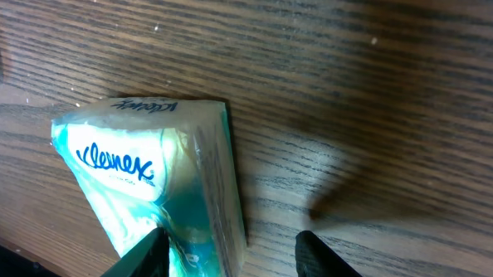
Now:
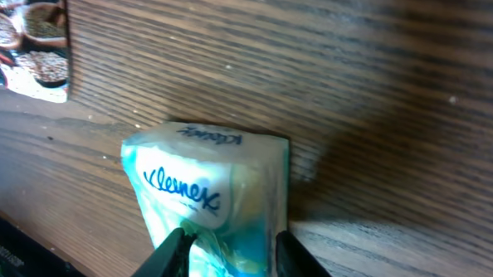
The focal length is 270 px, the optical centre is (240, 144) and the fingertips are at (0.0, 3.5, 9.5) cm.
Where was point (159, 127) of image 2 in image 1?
[96, 103]
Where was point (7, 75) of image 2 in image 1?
out of view
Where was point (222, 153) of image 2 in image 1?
[153, 121]
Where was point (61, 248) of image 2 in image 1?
[26, 248]
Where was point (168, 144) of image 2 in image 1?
[99, 119]
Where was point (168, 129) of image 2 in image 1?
[103, 104]
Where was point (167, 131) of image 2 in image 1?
[101, 106]
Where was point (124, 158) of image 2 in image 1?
[55, 139]
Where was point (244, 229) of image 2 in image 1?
[182, 195]
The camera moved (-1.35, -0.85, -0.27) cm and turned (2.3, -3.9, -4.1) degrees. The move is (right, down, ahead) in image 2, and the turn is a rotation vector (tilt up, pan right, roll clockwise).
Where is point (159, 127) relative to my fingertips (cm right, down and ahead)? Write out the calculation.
In image 1: (96, 103)
Lens distortion: small
Without the rotation = (96, 103) rotated by (-2.3, 3.9, 4.1) degrees = (122, 106)
Disparity in x = 122 - 159 = -37 px
Pixels from centre = 122 - 240 = -118 px
Depth = (focal length × move right - pixels from centre × move ahead) / disparity = (270 × (-1.35) - (-118) × (-0.27)) / (-37) = (-364.5 - 31.86) / (-37) = -396.36 / (-37) = 10.7 cm
Right of the camera = (x - centre x) × depth / focal length = (159 - 240) × 10.7 / 270 = -3.2 cm
Down from the camera = (y - centre y) × depth / focal length = (127 - 144) × 10.7 / 270 = -0.7 cm
From the fingertips = (right, down, depth) - fingertips = (-3.2, -0.7, 10.7) - (0.0, 3.5, 9.5) = (-3.2, -4.2, 1.2) cm
Would the fingertips close on that exact spot? no
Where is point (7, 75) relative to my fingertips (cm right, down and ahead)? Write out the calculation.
In image 1: out of view, so can't triangulate
Depth by eye ≈ 11.6 cm
Right of the camera = (x - centre x) × depth / focal length = (7 - 240) × 11.6 / 270 = -10.0 cm
Down from the camera = (y - centre y) × depth / focal length = (75 - 144) × 11.6 / 270 = -3.0 cm
From the fingertips = (right, down, depth) - fingertips = (-10.0, -3.0, 11.6) - (0.0, 3.5, 9.5) = (-10.0, -6.5, 2.1) cm
Would the fingertips close on that exact spot? no
